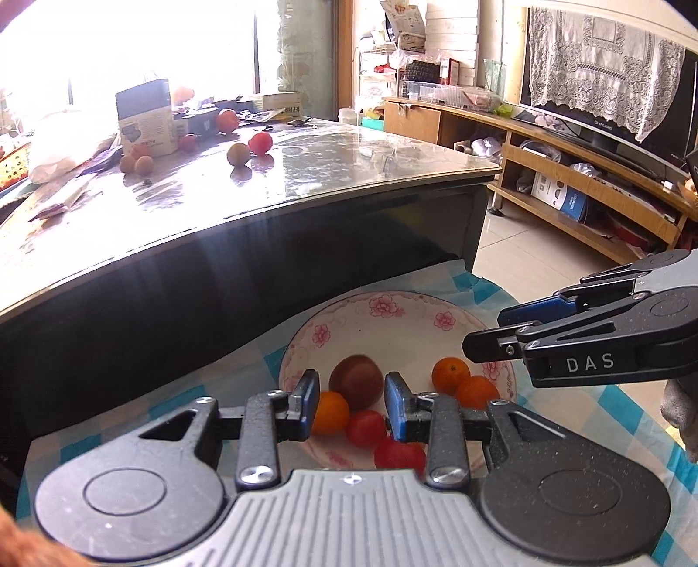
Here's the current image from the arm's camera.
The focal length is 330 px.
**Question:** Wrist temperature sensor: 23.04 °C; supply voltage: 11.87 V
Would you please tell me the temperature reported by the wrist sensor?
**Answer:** The wrist sensor reports a temperature of 23.04 °C.

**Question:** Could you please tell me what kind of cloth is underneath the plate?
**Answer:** The plate is on a blue and white checked cloth.

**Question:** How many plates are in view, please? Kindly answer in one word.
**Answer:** One

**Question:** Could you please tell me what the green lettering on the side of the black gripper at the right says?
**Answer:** The lettering on that gripper is white rather than green, and it reads "DAS".

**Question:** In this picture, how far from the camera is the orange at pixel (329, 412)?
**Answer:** 8.0 inches

